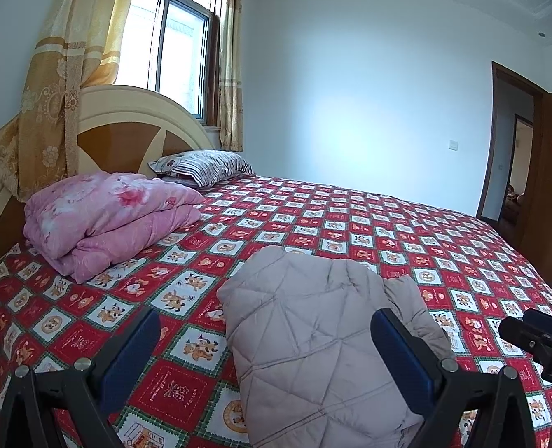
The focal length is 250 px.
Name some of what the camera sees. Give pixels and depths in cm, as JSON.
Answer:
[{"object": "pale grey quilted jacket", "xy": [316, 348], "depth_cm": 25.9}, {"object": "rounded headboard", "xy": [126, 117], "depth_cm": 97.0}, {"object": "striped pillow", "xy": [204, 165], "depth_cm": 121.8}, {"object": "folded pink quilt", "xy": [106, 220], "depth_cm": 52.0}, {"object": "red patterned bedspread", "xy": [406, 241], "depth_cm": 82.6}]

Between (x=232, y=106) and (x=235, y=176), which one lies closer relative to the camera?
(x=235, y=176)

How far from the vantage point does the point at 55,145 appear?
2.083 ft

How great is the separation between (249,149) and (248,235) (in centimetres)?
188.9

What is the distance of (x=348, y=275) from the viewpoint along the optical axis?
370 mm

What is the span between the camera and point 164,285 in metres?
0.48

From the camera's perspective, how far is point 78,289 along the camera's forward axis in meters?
0.41

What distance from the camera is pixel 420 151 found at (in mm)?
2029

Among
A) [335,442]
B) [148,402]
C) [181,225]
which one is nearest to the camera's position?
[335,442]

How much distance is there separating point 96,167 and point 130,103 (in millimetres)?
352

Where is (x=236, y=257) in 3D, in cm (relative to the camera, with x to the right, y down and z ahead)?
(-10.2, 8.7, 64.2)

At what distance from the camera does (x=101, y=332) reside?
0.33 m

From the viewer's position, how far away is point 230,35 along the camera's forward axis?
157.9 centimetres

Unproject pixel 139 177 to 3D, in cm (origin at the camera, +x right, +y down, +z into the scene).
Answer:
(-48.4, -17.1, 80.5)

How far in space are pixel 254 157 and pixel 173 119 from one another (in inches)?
49.38

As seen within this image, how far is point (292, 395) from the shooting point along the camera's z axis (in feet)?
0.68

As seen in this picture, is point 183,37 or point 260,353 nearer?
point 260,353

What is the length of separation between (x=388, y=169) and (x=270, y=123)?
3.956 ft
